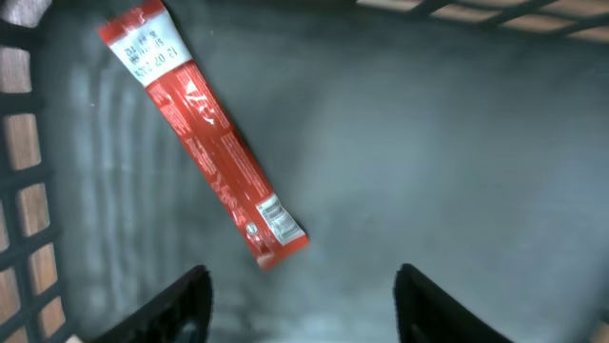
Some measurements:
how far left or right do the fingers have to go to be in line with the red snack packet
Probably 0.081m left.

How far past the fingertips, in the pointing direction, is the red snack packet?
Approx. 0.094m.

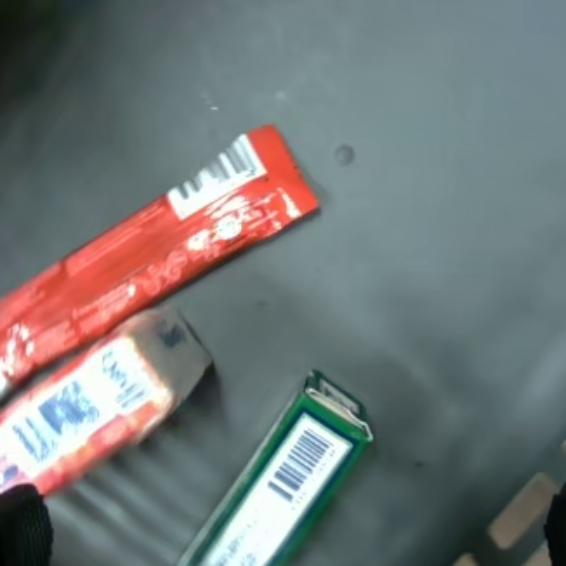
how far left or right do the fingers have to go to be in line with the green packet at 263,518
Probably 0.011m left.

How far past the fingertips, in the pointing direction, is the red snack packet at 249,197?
Approx. 0.121m.

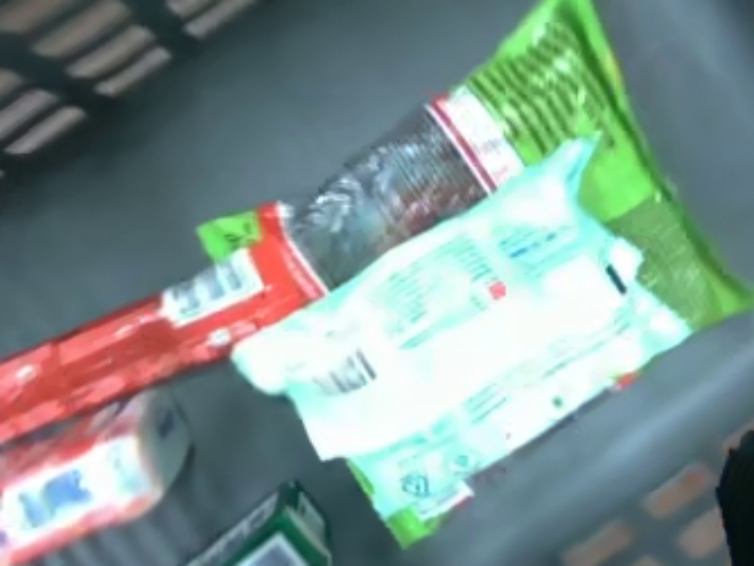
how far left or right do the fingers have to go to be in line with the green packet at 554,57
Probably 0.067m right.

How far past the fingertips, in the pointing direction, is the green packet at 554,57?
Approx. 0.183m.

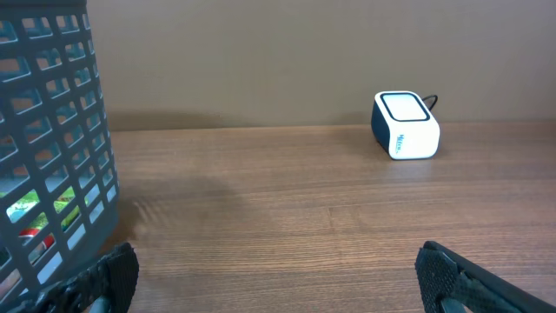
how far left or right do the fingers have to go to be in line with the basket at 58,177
Probably 0.194m left.

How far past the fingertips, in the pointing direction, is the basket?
Approx. 0.142m.

